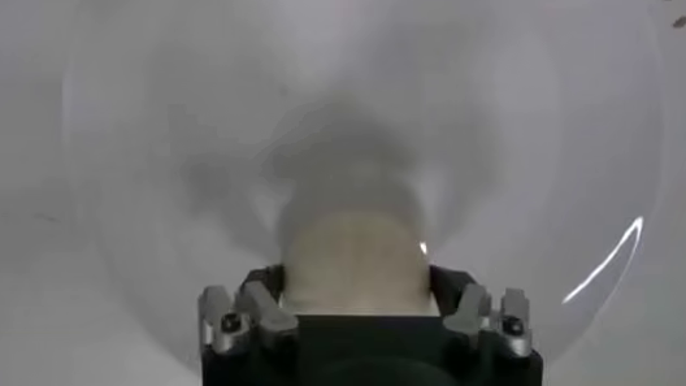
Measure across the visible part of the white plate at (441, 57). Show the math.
True size ≈ 33.7 cm
Edges: (69, 147), (660, 147)
Apparent size = 660 - 69 = 591 px
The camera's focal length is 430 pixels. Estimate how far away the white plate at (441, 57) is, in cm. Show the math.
Depth = focal length * true size / apparent size = 430 * 33.7 / 591 = 24.5 cm
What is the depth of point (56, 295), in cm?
23.5
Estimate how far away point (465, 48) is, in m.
0.248
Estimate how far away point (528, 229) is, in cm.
25.1
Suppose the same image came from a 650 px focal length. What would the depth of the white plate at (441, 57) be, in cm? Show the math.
Depth = focal length * true size / apparent size = 650 * 33.7 / 591 = 37.1 cm
